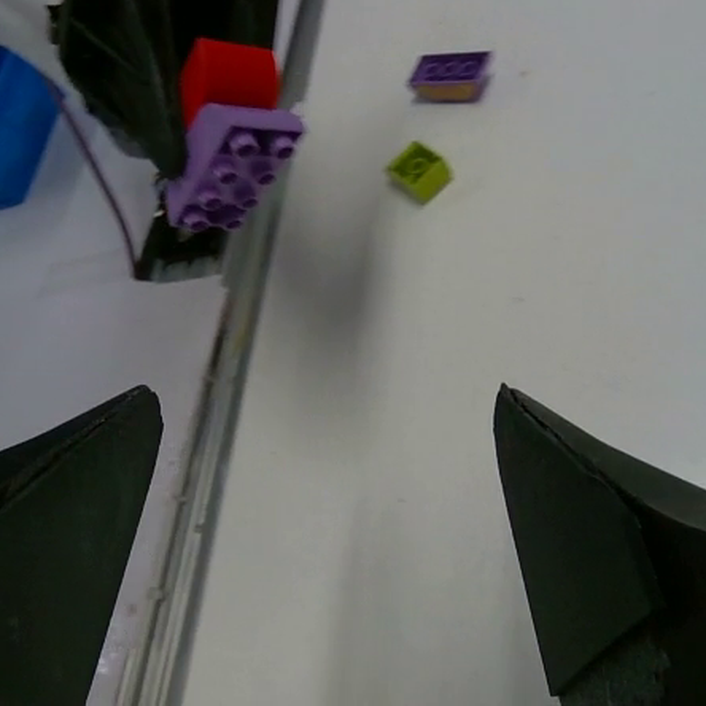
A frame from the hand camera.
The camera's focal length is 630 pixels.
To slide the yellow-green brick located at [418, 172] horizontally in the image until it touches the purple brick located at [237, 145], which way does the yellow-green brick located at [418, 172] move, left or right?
Left.

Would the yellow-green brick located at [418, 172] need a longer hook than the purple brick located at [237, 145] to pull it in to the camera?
Yes.

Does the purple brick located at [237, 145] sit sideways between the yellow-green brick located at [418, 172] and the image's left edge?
Yes.

